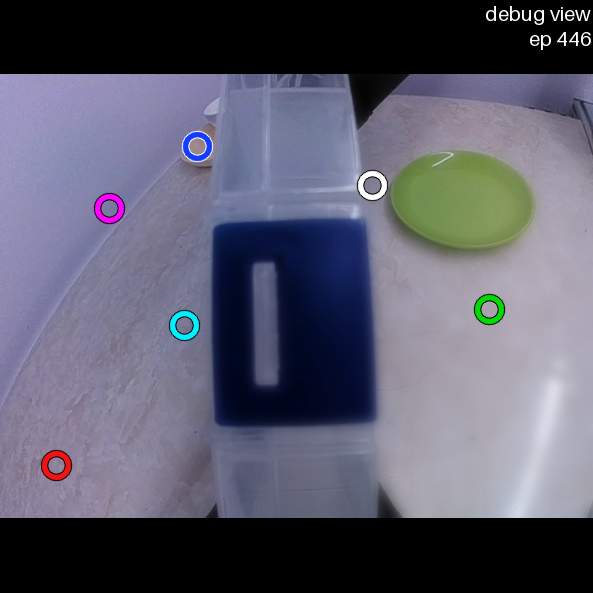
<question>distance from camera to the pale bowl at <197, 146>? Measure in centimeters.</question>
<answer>Approx. 55.3 centimetres.</answer>
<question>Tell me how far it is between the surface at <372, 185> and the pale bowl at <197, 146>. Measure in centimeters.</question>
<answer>Approx. 37.1 centimetres.</answer>
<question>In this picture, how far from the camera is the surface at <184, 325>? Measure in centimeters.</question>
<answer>Approx. 33.0 centimetres.</answer>
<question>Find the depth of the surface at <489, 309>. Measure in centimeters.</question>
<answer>Approx. 23.3 centimetres.</answer>
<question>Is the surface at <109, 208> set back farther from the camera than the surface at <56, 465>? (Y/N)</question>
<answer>Y.</answer>
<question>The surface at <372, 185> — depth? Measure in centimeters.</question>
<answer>Approx. 35.8 centimetres.</answer>
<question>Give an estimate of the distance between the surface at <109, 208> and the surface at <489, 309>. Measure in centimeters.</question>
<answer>Approx. 61.9 centimetres.</answer>
